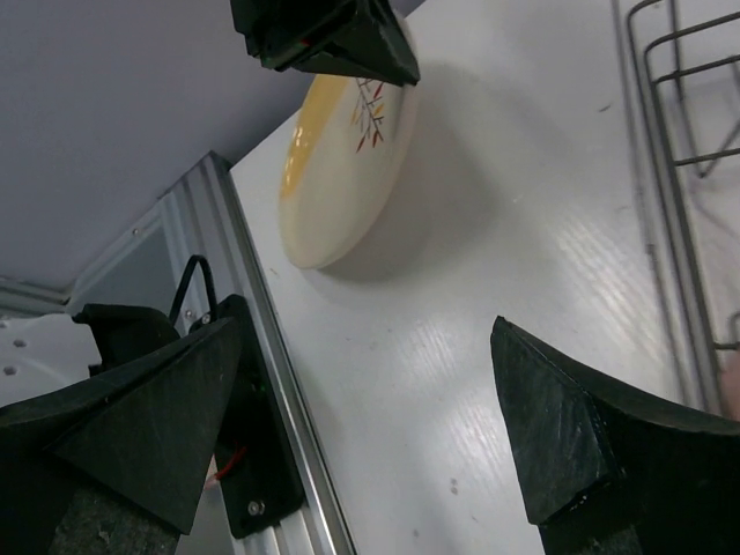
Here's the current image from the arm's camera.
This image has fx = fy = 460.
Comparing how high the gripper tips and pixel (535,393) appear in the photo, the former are higher.
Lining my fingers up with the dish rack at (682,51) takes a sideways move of 21.2 centimetres right.
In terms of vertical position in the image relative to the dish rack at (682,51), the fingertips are further down.
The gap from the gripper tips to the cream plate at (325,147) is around 29.6 centimetres.
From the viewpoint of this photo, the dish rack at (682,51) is 30.8 centimetres away.
